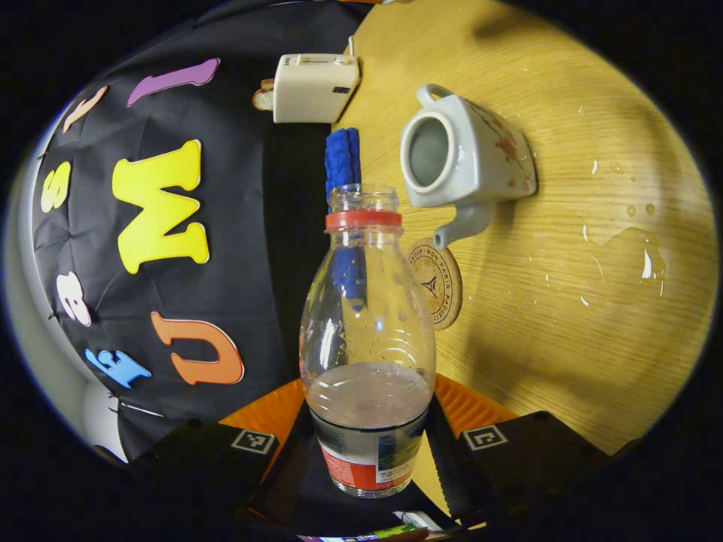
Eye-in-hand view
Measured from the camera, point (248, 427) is 7 centimetres away.
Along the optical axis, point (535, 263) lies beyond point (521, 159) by 3 centimetres.
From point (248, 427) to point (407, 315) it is 8 centimetres.
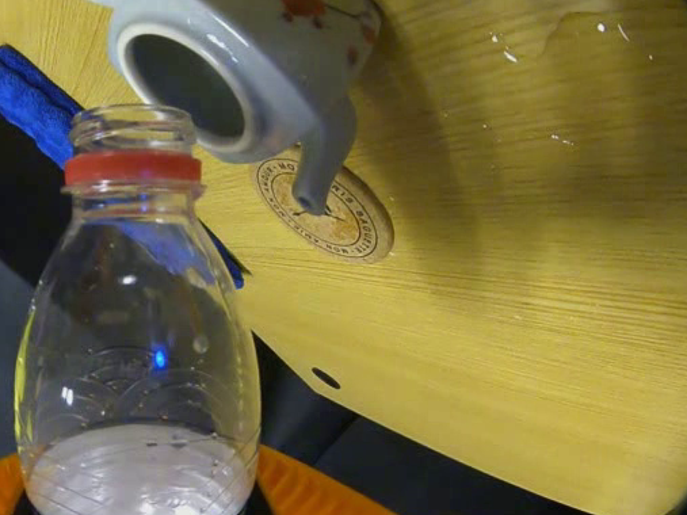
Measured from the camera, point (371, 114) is 16 centimetres away.
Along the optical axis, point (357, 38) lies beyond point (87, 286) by 3 centimetres.
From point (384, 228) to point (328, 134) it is 11 centimetres.
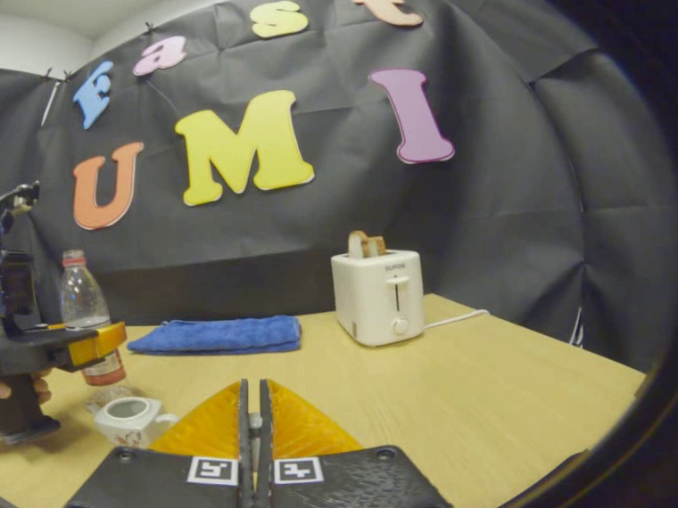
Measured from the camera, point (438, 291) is 71 centimetres away.
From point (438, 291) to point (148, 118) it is 105 centimetres.
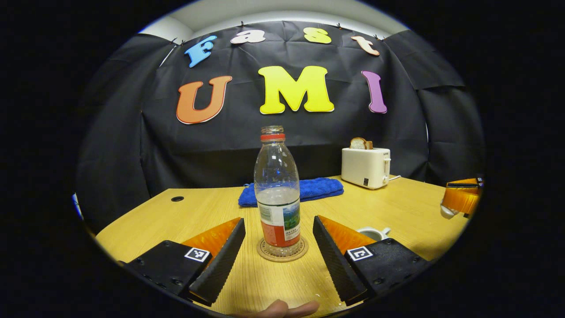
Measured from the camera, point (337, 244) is 9 centimetres away.
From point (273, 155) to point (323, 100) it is 55 centimetres.
